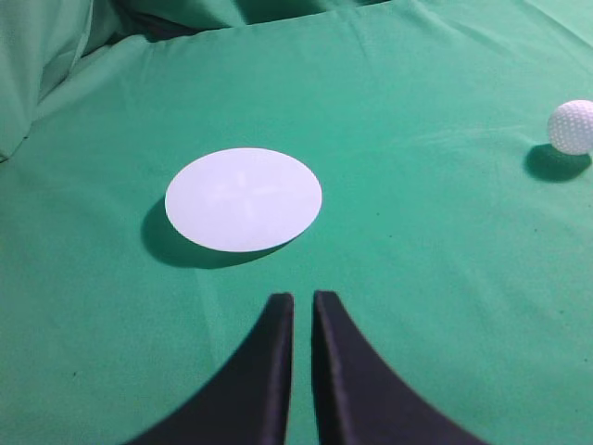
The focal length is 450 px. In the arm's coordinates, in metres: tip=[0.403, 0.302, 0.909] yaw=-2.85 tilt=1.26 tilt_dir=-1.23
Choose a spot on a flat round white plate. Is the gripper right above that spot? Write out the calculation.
Flat round white plate: pixel (244, 197)
Spot straight below the gripper: below the picture
Offset right in the picture ≈ -0.059 m
Offset up in the picture ≈ 0.201 m
Picture right, in the arm's axes = (cos(yaw), sin(yaw)) = (cos(-2.85), sin(-2.85)) = (-0.958, -0.287)
Picture up, in the arm's axes = (-sin(yaw), cos(yaw)) = (0.287, -0.958)
Move = offset right × picture right + offset up × picture up = -0.059 × (-0.958, -0.287) + 0.201 × (0.287, -0.958) = (0.114, -0.176) m
New position = tip + move = (0.403, 0.302) + (0.114, -0.176) = (0.517, 0.126) m
Length of the move = √(0.114² + (-0.176)²) = 0.210 m
Lined up (within 0.02 m)? 0.210 ≥ 0.02, so no
